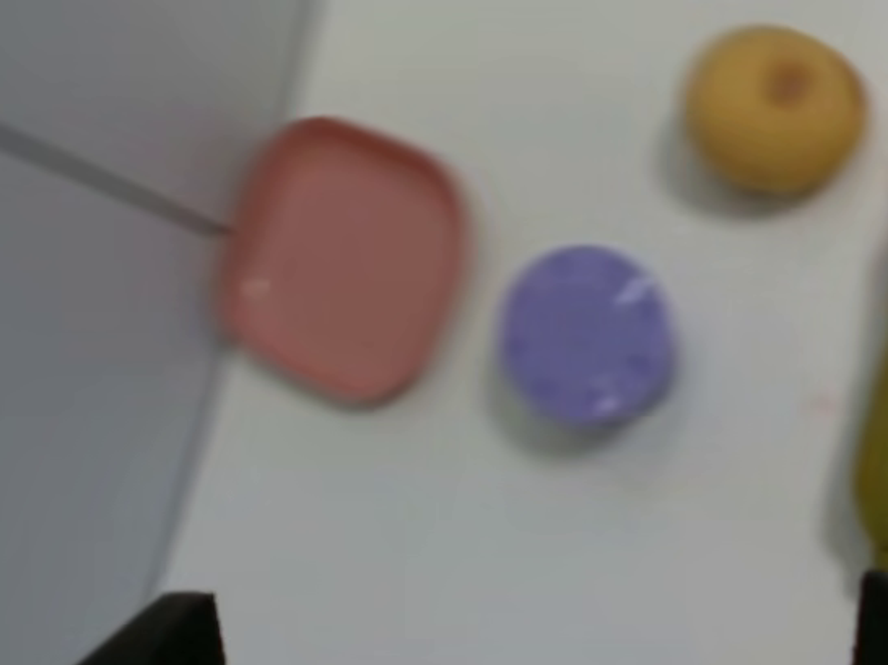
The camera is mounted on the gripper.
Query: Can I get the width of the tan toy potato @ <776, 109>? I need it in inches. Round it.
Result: 3
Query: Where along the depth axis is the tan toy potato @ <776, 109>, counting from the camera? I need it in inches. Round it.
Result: 16
